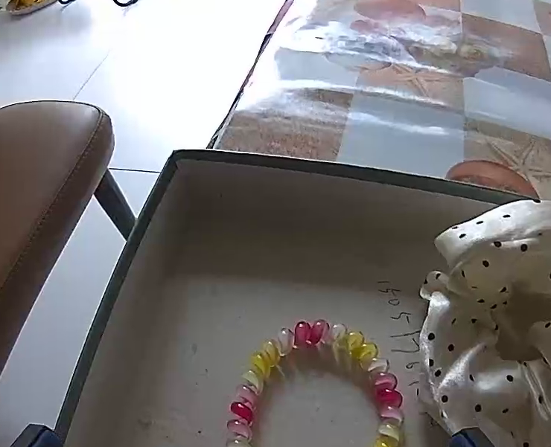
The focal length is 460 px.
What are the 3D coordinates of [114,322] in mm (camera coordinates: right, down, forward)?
(-59, 35, 158)

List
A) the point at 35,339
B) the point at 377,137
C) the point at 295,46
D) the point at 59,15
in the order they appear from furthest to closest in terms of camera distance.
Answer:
the point at 59,15 → the point at 35,339 → the point at 295,46 → the point at 377,137

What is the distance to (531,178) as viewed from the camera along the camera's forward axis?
0.223 m

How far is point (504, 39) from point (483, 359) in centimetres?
26.2

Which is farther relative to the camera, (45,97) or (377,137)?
(45,97)

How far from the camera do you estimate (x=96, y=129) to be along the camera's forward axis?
0.478 m

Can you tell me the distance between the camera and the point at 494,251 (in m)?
0.141

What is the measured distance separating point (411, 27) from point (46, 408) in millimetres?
823

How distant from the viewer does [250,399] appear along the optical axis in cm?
15.4

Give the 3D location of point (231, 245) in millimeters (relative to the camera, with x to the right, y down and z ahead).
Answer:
(-19, 10, 201)

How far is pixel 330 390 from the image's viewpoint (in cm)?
16.1

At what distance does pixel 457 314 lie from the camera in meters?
0.151

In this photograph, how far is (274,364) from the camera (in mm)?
166

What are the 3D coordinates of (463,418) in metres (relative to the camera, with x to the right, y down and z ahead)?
(0.064, 0.063, 0.135)

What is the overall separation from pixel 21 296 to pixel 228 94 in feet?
2.968

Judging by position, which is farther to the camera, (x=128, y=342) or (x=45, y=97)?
(x=45, y=97)

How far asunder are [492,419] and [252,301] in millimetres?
104

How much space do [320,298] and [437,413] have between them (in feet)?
0.215

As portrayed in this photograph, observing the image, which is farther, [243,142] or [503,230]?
[243,142]

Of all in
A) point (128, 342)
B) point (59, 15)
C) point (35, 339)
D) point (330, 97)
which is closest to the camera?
point (128, 342)

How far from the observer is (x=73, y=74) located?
1.353m

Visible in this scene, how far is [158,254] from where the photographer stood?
0.615ft

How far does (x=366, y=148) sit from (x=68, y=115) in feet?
1.281
